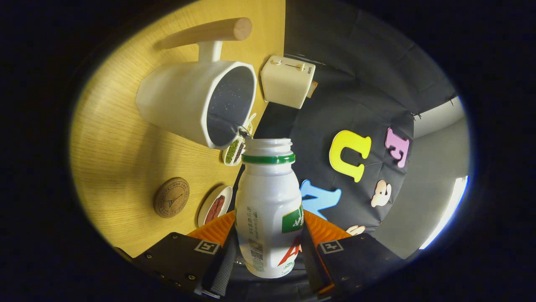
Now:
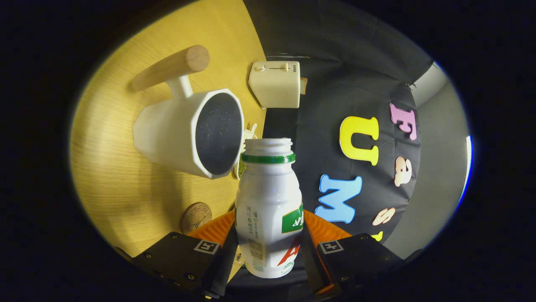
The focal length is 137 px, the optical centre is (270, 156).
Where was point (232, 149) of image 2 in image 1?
[235, 124]
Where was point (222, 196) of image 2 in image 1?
[204, 176]
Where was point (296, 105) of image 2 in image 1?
[299, 106]
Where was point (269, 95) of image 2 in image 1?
[276, 89]
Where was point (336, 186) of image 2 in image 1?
[315, 194]
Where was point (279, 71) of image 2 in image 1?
[293, 69]
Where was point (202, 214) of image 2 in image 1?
[179, 191]
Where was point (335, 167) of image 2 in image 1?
[318, 176]
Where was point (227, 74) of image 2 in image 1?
[246, 58]
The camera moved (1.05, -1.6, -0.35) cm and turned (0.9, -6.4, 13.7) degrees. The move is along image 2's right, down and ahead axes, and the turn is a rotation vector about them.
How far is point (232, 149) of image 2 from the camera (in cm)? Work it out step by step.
Same point in image 1: (235, 124)
Lens distortion: too large to triangulate
Depth by eye ≈ 12.2 cm
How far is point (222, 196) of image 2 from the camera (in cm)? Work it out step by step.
Same point in image 1: (204, 176)
Lens distortion: too large to triangulate
Depth by eye ≈ 27.4 cm
